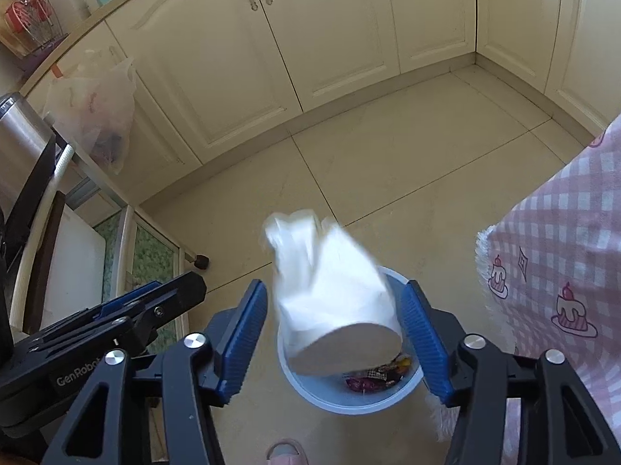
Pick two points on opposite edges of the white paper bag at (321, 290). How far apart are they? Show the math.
Actual span ≈ 4.5 cm
Endpoints: (273, 302), (384, 277)
Apparent span = √((384 − 273)² + (302 − 277)²) = 114 px
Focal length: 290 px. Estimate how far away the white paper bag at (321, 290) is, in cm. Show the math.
Depth = focal length × actual span ÷ apparent span = 290 × 4.5 ÷ 114 = 11.4 cm
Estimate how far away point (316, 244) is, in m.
0.126
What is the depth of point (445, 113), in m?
0.989
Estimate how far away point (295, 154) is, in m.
1.034
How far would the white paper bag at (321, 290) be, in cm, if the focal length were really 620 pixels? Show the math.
Depth = focal length × actual span ÷ apparent span = 620 × 4.5 ÷ 114 = 24.5 cm
